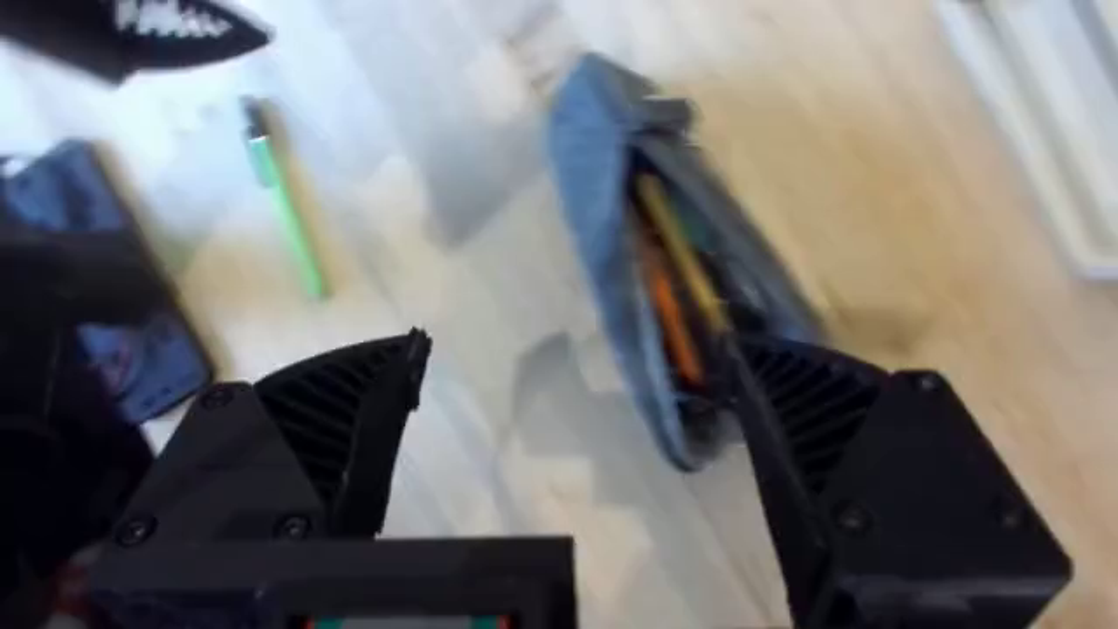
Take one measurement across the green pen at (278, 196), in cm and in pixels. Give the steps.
Actual span ~ 14.8 cm
Edges: (244, 98), (314, 297)
Span in the image = sqrt((314 - 244)**2 + (297 - 98)**2) = 211 px
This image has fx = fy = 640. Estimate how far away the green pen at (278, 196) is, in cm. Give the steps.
Depth = focal length * actual span / span in the image = 640 * 14.8 / 211 = 44.9 cm
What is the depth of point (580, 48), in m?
0.414
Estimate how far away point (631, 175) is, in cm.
32.5
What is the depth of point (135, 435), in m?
0.461
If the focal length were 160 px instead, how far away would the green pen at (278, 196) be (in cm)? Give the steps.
Depth = focal length * actual span / span in the image = 160 * 14.8 / 211 = 11.2 cm
